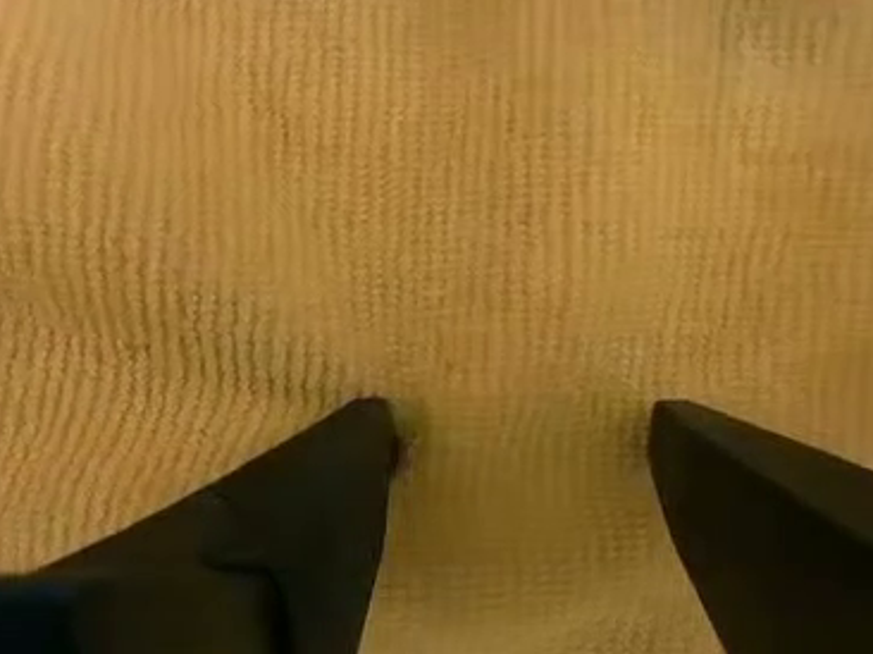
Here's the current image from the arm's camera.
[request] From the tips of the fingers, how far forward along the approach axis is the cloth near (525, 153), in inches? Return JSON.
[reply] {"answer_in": 0.4}
